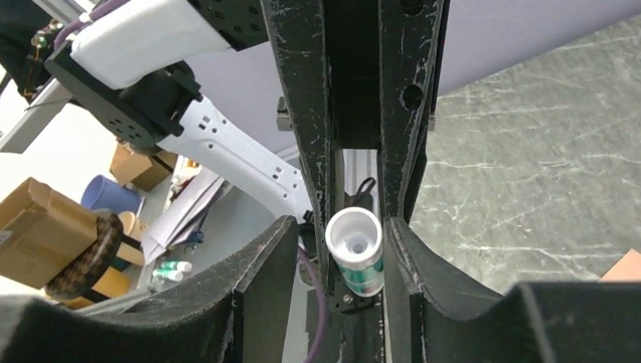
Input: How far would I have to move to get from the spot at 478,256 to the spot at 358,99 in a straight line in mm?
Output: 445 millimetres
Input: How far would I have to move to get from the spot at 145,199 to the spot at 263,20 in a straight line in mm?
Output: 2918 millimetres
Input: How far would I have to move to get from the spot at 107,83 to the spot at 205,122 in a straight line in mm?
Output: 108 millimetres
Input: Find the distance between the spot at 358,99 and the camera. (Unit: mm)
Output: 185 millimetres
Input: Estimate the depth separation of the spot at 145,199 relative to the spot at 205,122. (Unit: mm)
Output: 2464 millimetres
